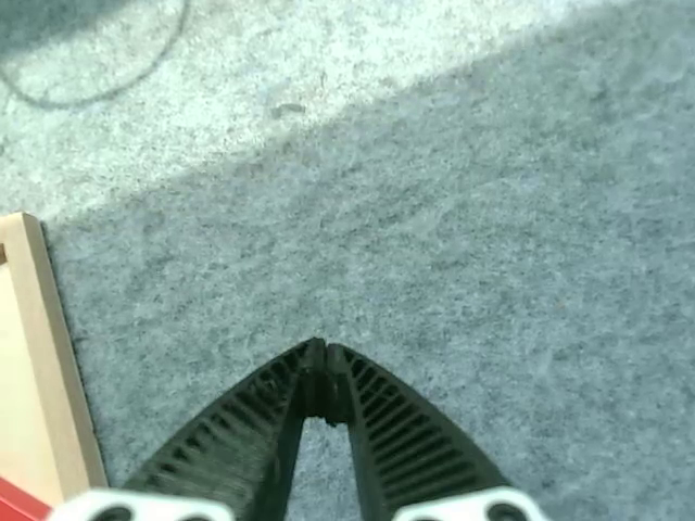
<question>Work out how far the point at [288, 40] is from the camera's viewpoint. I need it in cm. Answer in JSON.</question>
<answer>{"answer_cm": 18.7}</answer>
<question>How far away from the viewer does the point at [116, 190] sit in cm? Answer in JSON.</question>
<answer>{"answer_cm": 18.4}</answer>
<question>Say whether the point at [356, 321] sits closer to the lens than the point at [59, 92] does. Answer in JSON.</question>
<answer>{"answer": true}</answer>
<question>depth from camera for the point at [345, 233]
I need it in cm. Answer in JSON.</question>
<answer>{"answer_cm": 16.8}</answer>
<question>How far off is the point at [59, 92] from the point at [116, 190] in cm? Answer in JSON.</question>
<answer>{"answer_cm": 5.3}</answer>
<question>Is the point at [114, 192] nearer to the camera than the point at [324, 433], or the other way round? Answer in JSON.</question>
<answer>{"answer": "point at [324, 433]"}</answer>
